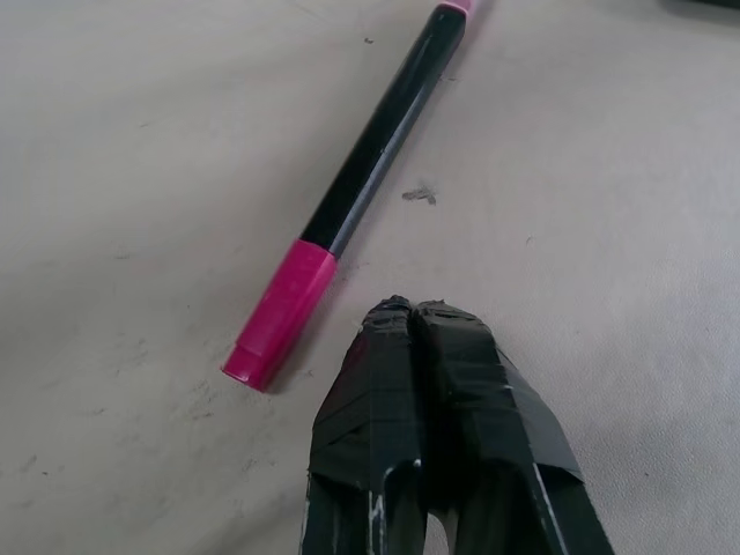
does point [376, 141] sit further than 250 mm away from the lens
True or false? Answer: False
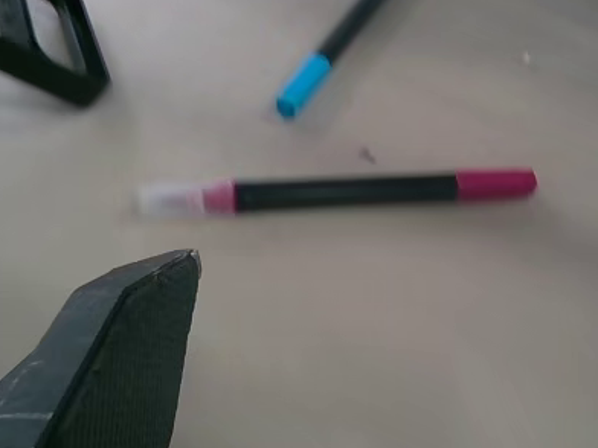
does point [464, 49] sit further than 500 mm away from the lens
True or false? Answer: False
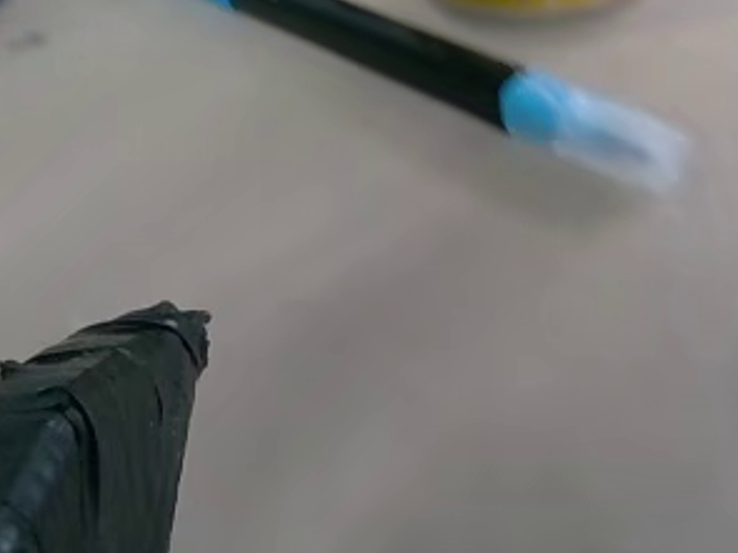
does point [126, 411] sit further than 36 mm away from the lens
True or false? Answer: True
